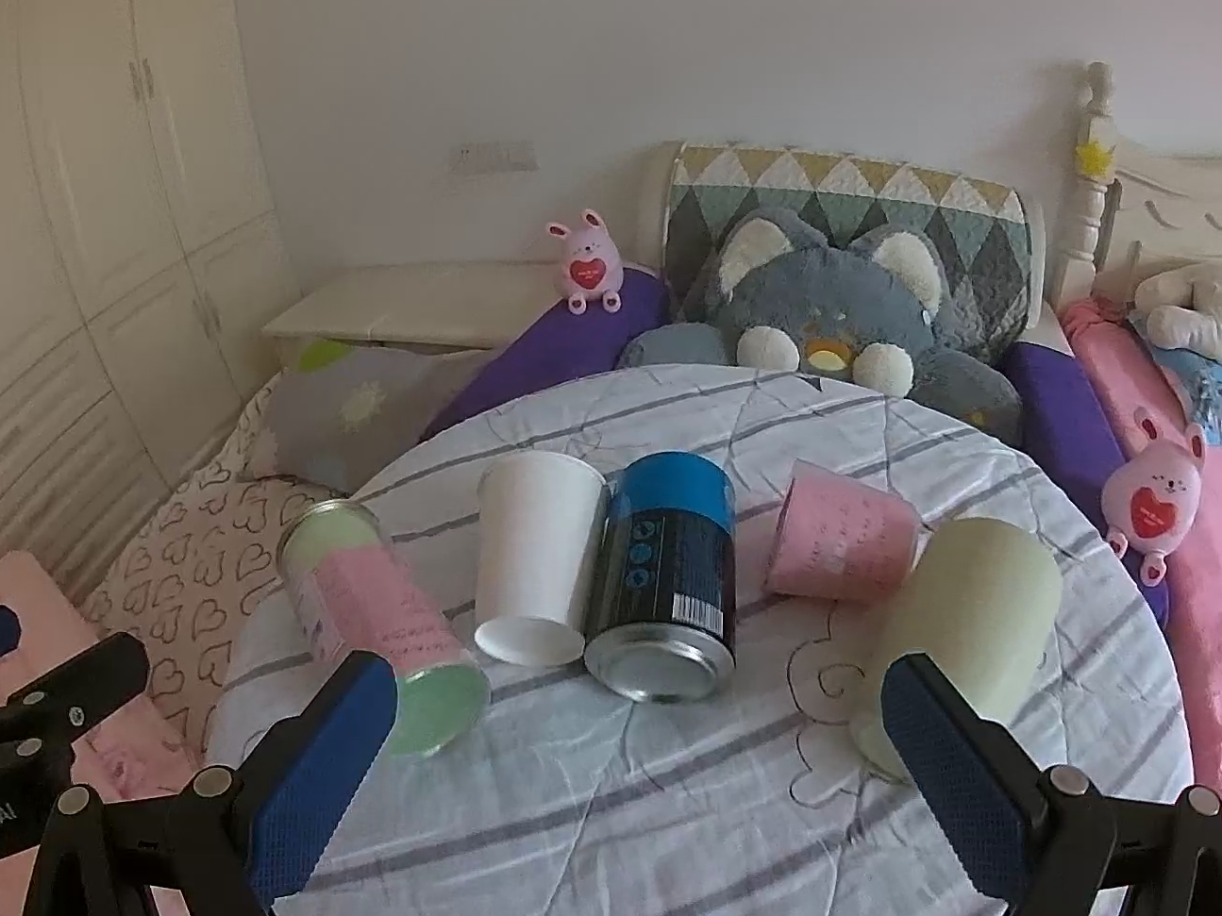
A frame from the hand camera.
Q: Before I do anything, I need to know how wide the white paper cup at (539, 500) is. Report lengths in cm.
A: 5.4 cm
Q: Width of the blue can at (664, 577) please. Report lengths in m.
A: 0.061 m
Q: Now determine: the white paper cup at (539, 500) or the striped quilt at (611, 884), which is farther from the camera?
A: the white paper cup
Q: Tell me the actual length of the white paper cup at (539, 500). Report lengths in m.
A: 0.103 m
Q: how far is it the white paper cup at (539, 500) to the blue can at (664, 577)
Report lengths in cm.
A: 7.4 cm
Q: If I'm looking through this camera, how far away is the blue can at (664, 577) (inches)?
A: 9.3 in
